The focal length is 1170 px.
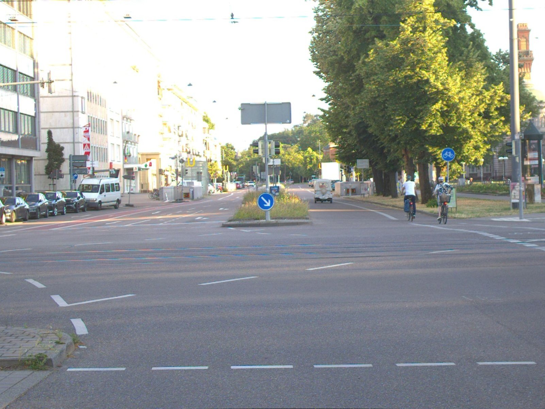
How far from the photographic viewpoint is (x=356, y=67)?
74157mm

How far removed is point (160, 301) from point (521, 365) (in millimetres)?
6528

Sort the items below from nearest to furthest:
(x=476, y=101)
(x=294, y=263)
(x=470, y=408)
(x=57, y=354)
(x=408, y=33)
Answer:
(x=470, y=408)
(x=57, y=354)
(x=294, y=263)
(x=476, y=101)
(x=408, y=33)

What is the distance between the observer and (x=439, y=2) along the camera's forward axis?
59.1 m

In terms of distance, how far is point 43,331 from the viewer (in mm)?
11834

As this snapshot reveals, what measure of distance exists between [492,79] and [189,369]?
52.1 metres

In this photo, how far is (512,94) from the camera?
200 ft

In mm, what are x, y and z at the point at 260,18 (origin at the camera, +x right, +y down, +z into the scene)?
(-279, -4189, 26471)

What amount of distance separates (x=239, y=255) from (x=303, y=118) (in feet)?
74.0

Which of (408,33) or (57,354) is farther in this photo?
(408,33)

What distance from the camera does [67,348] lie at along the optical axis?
10633 mm

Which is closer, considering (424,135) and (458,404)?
(458,404)

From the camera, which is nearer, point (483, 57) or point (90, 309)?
point (90, 309)

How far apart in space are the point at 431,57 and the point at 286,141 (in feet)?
48.7

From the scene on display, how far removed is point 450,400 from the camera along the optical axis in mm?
8484

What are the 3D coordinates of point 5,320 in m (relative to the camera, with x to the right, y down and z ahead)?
(-3.14, 1.36, 13.81)

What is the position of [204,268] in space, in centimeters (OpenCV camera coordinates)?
(-120, 112, 2054)

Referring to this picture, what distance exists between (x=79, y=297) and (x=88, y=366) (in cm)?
588

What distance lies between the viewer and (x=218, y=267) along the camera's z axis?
20.7 metres

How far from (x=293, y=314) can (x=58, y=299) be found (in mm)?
3870

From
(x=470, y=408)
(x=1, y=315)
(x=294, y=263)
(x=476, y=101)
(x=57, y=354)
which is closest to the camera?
(x=470, y=408)

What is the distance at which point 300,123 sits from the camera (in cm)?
4619

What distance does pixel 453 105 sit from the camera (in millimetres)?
56343
